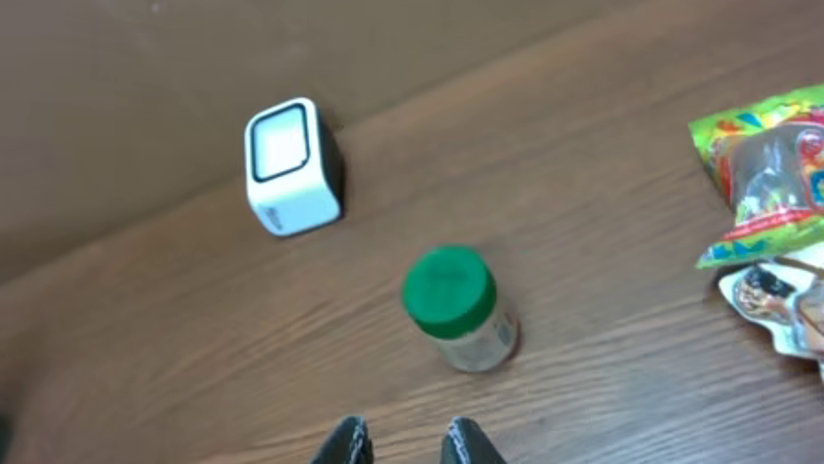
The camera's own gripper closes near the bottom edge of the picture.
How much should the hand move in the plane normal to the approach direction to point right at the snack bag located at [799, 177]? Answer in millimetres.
Right 254 millimetres and down 57 millimetres.
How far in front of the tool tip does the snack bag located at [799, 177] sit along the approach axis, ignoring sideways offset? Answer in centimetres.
~29.2 centimetres.
